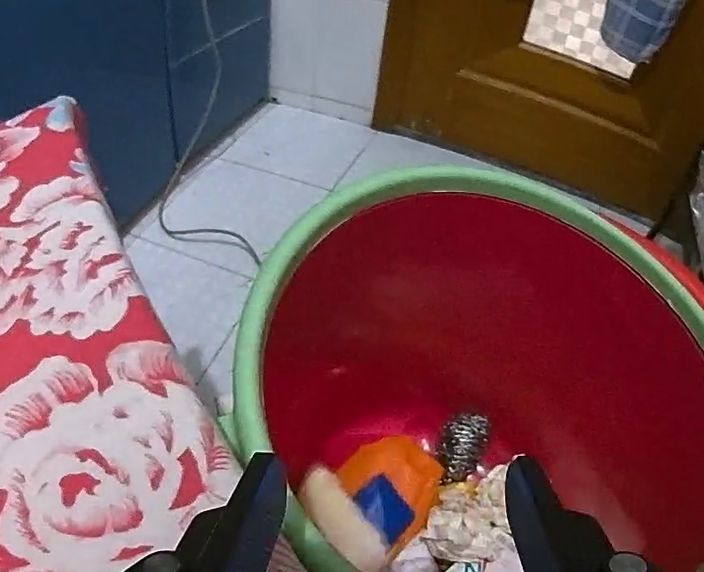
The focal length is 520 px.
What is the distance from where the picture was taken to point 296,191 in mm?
1097

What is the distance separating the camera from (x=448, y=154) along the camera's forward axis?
1231 mm

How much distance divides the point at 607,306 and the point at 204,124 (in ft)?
3.209

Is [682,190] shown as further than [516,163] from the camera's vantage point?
No

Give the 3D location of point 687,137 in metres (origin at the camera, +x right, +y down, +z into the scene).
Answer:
(0.731, -0.351, 0.937)

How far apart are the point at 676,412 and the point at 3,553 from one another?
1.048 ft

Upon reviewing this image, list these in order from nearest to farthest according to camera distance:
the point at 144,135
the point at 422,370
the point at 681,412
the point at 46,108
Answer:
1. the point at 681,412
2. the point at 46,108
3. the point at 422,370
4. the point at 144,135

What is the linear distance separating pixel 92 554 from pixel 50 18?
0.739m

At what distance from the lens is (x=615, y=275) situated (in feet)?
0.898

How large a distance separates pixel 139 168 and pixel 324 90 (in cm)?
54.8

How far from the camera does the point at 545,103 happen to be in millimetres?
1052

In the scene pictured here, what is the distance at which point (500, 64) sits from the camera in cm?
103.7

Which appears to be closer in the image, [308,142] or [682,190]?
[682,190]

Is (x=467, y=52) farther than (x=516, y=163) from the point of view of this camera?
No

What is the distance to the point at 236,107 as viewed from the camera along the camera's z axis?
117.9 cm

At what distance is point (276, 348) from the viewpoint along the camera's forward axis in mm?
230

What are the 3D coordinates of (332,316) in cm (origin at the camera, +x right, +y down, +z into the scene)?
(-1.1, 1.7, 28.7)

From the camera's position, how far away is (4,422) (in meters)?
0.147

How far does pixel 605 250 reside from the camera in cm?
27.2

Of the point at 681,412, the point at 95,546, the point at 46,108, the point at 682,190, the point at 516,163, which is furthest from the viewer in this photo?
the point at 516,163

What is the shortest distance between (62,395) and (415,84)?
114.7 cm

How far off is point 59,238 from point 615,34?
3.242 feet

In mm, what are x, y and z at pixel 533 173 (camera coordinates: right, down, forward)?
(439, -284, 1194)
